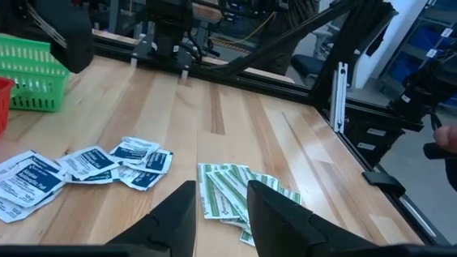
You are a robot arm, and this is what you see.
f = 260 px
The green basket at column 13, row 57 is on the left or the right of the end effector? left
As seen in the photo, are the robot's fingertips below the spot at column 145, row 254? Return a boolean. false
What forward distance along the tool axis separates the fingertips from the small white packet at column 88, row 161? 15.9cm
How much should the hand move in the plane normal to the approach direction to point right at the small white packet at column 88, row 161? left 12.8cm / down 5.2cm
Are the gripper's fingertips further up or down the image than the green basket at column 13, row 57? down
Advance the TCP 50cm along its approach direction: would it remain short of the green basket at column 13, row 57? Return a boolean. false
